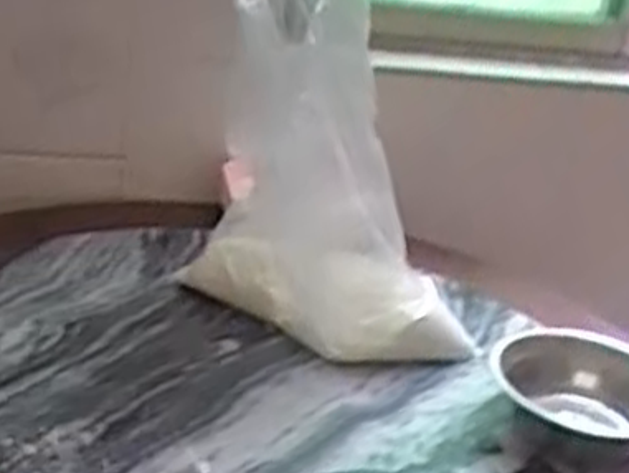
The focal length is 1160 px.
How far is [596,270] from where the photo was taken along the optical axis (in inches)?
64.10

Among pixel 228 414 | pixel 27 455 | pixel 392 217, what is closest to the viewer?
pixel 27 455

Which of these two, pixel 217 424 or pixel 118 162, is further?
pixel 118 162

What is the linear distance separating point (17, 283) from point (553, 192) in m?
0.747

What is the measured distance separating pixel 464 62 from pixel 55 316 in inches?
21.89

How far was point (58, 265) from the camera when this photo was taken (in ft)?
3.644

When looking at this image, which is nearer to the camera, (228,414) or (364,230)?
(228,414)

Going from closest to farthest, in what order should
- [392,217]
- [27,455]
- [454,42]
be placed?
[27,455] → [392,217] → [454,42]

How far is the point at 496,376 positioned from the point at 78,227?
19.18 inches

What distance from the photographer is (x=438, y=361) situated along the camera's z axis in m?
1.028

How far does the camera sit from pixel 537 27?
4.350ft

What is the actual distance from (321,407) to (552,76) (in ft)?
2.065

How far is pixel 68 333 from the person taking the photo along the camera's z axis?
1.005m

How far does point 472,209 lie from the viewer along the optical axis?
1.473 meters

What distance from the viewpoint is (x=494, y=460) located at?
899 millimetres

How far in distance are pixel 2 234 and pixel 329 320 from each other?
15.38 inches

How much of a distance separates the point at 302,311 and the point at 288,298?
0.020 metres

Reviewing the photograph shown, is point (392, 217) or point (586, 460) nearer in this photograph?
point (586, 460)

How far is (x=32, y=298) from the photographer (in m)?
1.063

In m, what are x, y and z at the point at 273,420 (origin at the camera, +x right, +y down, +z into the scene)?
(-0.032, 0.143, 0.907)

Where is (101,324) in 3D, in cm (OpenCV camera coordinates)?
(-18.8, 7.8, 102.3)

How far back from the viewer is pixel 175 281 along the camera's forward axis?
3.652ft

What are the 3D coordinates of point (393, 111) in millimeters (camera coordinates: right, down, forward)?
(89, -140, 1304)
